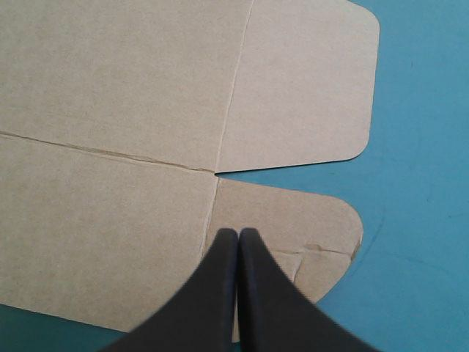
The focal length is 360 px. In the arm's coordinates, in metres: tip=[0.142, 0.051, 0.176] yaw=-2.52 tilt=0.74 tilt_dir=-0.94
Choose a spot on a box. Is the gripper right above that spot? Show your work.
Box: at (111, 111)
Spot straight below the gripper: (235, 275)
Gap right in the image ~ -0.088 m
Gap up in the image ~ 0.109 m
Image right, in the arm's axes = (cos(yaw), sin(yaw)) = (cos(-2.52), sin(-2.52)) = (-0.813, -0.582)
Image up, in the arm's axes = (-sin(yaw), cos(yaw)) = (0.582, -0.813)
Move = gap right * image right + gap up * image up = -0.088 * (-0.813, -0.582) + 0.109 * (0.582, -0.813) = (0.135, -0.037) m
New position = tip + move = (0.142, 0.051) + (0.135, -0.037) = (0.277, 0.014) m
Length of the move = sqrt(0.135**2 + (-0.037)**2) = 0.140 m
Lined up (within 0.02 m)? 0.140 >= 0.02, so no
